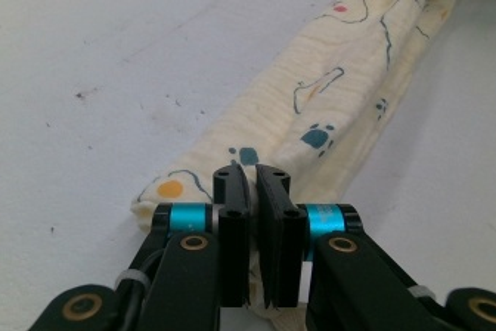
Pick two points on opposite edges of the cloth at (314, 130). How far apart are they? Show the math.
True size: about 7.8 cm
Edges: (259, 75), (356, 172)
Size in the image = sqrt((356 - 259)^2 + (172 - 75)^2) = 137 px
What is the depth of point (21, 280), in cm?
12.3
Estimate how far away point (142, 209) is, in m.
0.125
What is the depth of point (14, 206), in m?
0.145
